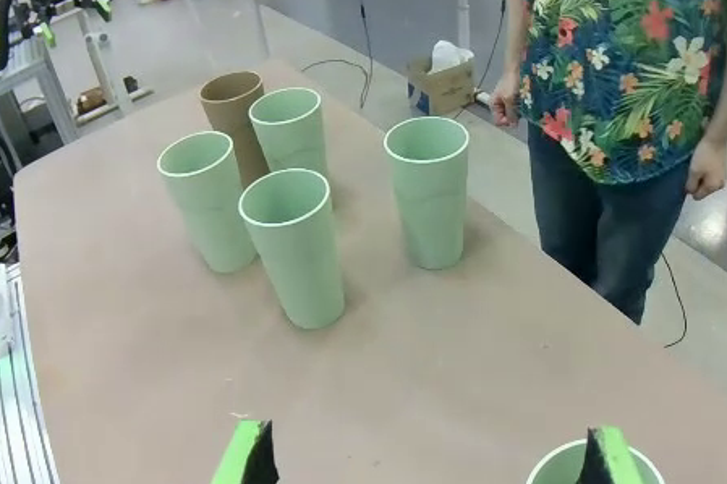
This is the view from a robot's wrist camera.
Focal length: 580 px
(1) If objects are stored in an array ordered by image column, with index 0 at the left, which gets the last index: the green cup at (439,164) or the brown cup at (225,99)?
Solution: The green cup.
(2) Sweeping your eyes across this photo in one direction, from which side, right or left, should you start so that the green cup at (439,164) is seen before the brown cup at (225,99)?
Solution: Right.
